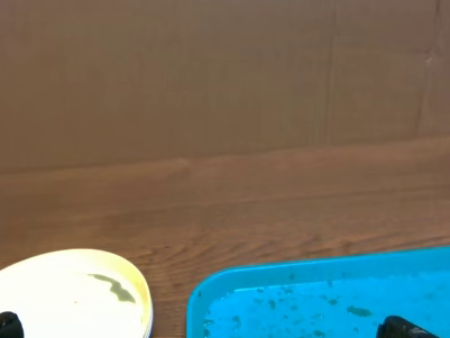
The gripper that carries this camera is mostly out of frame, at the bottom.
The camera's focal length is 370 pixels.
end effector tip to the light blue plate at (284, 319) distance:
23 centimetres
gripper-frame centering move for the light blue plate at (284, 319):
7 centimetres right / 15 centimetres down
